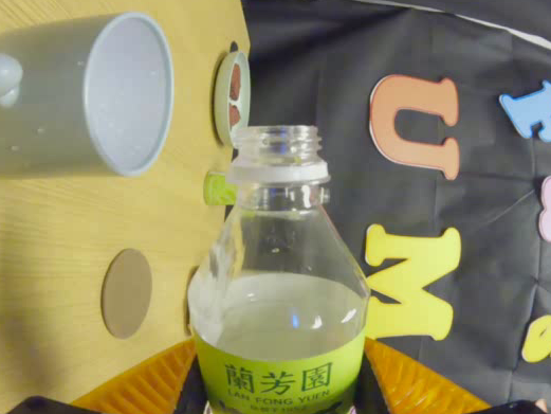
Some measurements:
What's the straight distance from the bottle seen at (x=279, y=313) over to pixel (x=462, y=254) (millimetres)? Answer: It comes to 924 millimetres.
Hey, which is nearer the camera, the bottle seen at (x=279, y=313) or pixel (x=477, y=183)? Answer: The bottle seen at (x=279, y=313) is closer to the camera.
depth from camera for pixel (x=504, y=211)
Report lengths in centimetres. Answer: Pixel (x=504, y=211) sits about 85.4 centimetres away.
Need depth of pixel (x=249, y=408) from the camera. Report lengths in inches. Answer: It's roughly 3.7 inches from the lens.
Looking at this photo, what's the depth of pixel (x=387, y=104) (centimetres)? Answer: 85.6 centimetres or so.
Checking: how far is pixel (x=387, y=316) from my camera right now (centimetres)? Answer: 81.8 centimetres or so.
